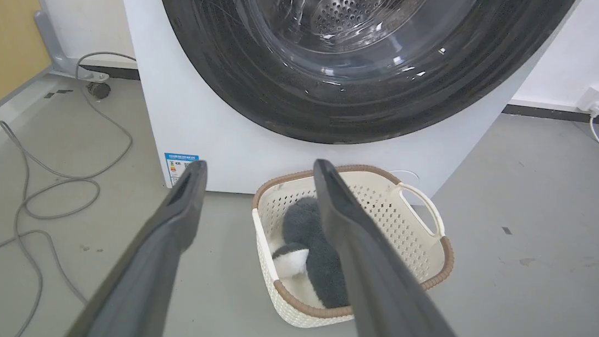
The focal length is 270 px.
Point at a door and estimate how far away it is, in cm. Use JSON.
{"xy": [356, 104], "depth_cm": 41.4}
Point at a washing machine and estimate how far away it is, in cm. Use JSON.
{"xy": [179, 114], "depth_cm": 46.8}
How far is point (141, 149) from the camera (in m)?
0.742
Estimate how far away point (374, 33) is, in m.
0.404
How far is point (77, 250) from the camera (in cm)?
52.5
